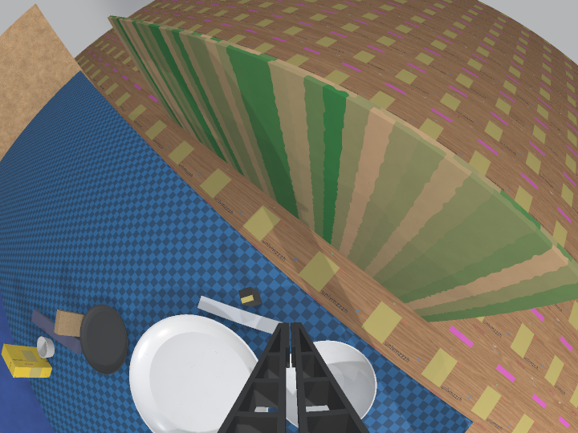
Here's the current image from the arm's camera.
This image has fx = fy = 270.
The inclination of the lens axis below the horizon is 66 degrees.
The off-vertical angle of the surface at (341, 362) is 52 degrees.
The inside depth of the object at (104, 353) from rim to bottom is 1 cm.
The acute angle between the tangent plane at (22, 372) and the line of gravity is 0 degrees.
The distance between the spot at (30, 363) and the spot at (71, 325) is 18 cm.
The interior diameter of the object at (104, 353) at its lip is 14 cm.
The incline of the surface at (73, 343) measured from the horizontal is 1 degree.
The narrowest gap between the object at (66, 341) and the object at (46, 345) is 1 cm.
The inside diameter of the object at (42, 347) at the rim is 5 cm.
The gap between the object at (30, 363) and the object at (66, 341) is 6 cm.
